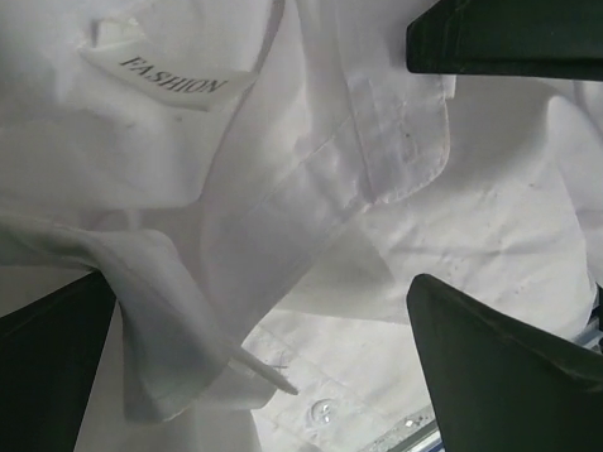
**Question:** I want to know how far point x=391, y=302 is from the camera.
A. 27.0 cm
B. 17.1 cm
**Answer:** B. 17.1 cm

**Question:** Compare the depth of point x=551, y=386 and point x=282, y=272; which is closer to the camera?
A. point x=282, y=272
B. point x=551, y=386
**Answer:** B. point x=551, y=386

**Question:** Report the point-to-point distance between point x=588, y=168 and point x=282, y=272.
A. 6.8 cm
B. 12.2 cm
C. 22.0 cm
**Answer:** B. 12.2 cm

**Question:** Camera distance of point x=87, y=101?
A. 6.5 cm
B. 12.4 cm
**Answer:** B. 12.4 cm

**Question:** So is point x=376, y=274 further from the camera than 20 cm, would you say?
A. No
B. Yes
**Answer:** A. No

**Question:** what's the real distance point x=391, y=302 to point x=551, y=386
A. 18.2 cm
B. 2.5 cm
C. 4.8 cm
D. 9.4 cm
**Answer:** D. 9.4 cm

